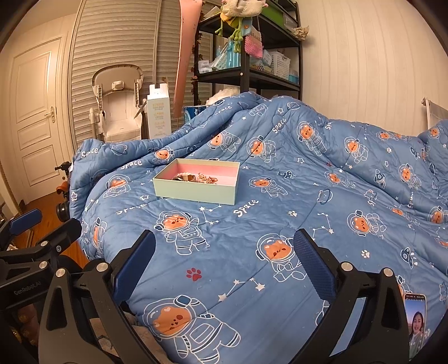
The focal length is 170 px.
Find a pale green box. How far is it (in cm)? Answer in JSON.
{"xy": [192, 191], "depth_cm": 38.3}
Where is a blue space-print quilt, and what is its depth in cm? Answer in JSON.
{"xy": [224, 289], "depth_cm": 19.2}
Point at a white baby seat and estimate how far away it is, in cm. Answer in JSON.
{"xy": [117, 84], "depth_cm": 106.7}
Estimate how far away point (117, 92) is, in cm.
116.1
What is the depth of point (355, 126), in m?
0.52
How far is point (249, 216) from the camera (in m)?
0.35
